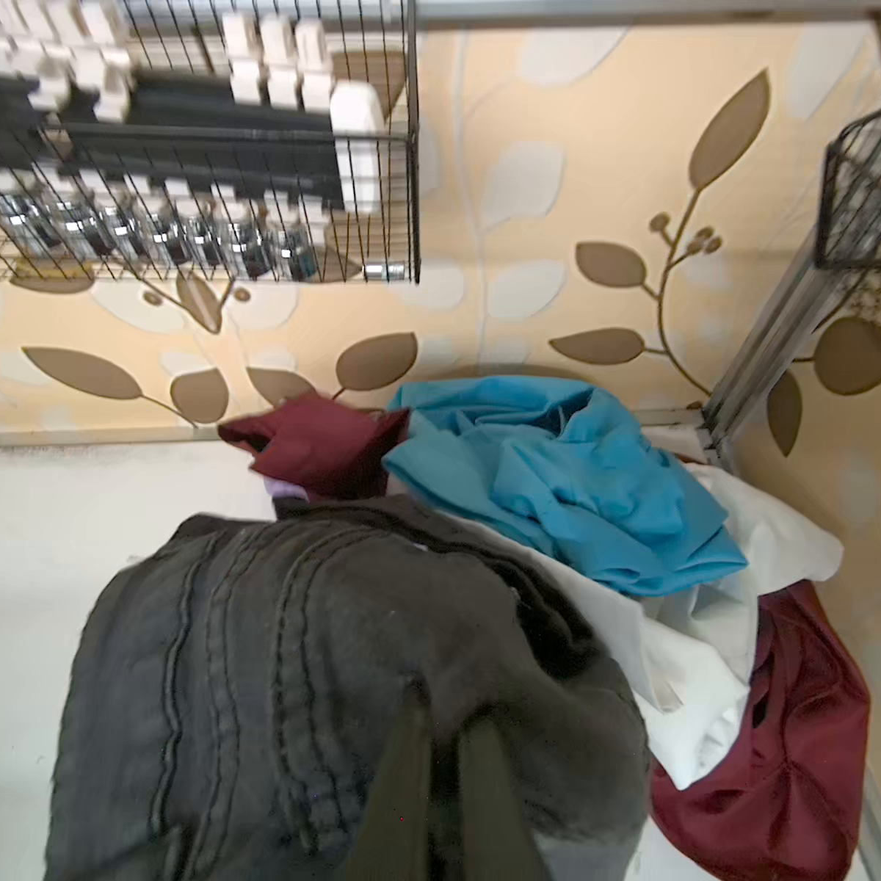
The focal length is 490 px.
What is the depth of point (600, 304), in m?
0.52
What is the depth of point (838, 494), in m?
0.48
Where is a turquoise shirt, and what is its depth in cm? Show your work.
Pixel: (562, 472)
Edge pixels: (400, 391), (740, 552)
Size in pixels = sqrt((740 - 400)^2 + (552 - 391)^2) = 376 px
Actual size: about 35.0 cm
Distance = focal length * actual size / size in pixels = 490 * 35.0 / 376 = 45.6 cm
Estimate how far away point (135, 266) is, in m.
0.29
